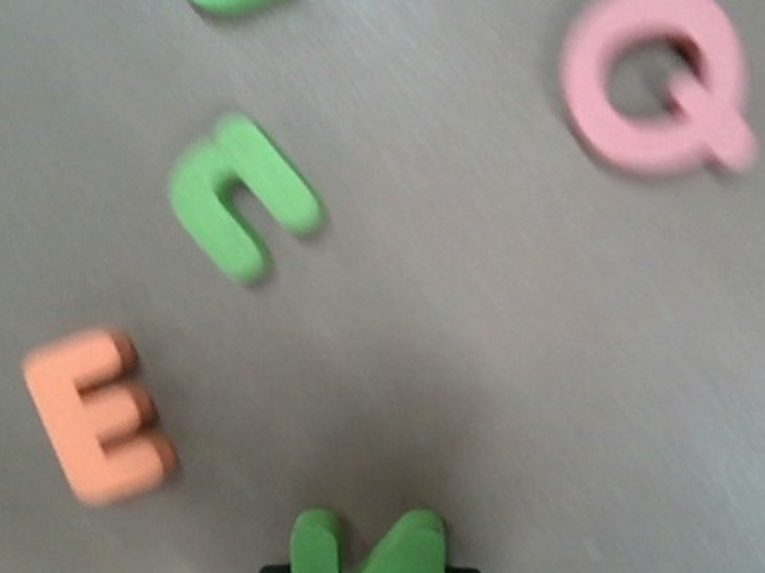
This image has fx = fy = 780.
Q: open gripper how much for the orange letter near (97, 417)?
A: 2.1 centimetres
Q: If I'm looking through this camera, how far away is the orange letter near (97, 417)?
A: 15.4 centimetres
